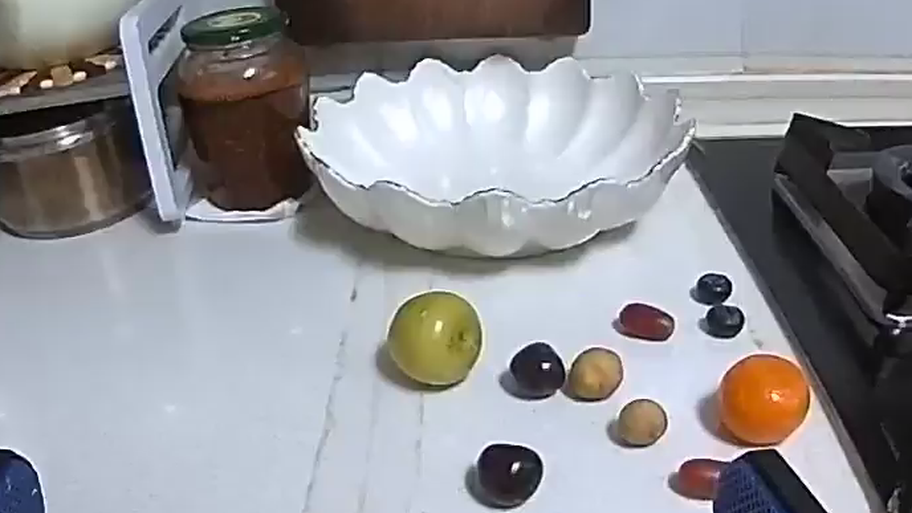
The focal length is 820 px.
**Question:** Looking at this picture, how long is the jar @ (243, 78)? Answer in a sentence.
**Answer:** The longest measurement of the jar @ (243, 78) is around 0.153 m.

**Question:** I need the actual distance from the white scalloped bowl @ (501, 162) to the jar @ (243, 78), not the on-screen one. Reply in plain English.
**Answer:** Straight-line distance, the white scalloped bowl @ (501, 162) to the jar @ (243, 78): 0.218 m.

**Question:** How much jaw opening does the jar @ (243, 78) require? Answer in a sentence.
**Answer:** Width-wise, the jar @ (243, 78) comes in at 0.094 m.

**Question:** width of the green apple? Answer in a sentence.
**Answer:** The green apple is roughly 0.048 m across.

